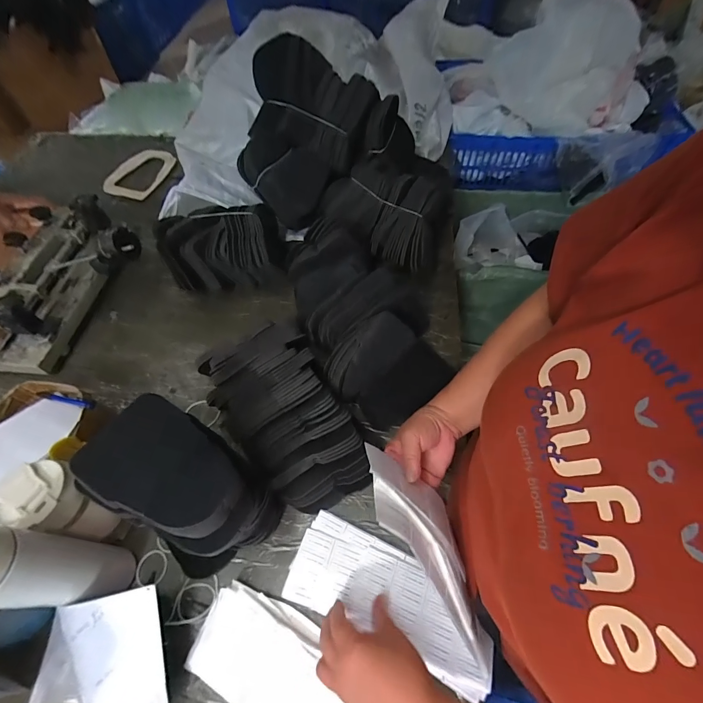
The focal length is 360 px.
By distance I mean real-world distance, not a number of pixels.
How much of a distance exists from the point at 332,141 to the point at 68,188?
2.206 feet

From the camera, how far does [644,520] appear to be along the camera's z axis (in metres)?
0.183

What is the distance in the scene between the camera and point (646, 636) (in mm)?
168

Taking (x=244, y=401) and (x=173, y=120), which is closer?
(x=244, y=401)

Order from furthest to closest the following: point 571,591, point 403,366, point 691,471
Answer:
point 403,366
point 571,591
point 691,471

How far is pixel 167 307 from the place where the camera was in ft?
2.389

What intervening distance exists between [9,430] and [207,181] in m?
0.546

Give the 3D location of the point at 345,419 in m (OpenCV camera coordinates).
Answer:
(-0.008, 0.095, 0.500)

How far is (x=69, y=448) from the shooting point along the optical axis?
0.458m

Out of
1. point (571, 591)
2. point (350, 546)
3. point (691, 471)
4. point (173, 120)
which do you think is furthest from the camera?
point (173, 120)

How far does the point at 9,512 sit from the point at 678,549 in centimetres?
56.2

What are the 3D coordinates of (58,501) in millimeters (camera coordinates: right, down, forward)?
(-314, 160, 383)

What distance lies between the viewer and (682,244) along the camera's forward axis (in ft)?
0.662

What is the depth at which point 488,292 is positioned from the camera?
0.893 meters

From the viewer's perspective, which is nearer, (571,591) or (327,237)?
(571,591)

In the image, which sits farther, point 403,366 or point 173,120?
point 173,120

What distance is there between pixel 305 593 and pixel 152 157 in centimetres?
105.5

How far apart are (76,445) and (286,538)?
0.301 metres

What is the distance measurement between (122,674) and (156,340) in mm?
486

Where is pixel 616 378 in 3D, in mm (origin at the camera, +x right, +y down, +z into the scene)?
(156, 16, 211)

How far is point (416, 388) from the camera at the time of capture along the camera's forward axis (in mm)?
570

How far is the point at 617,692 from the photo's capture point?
0.173m

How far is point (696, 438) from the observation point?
173mm
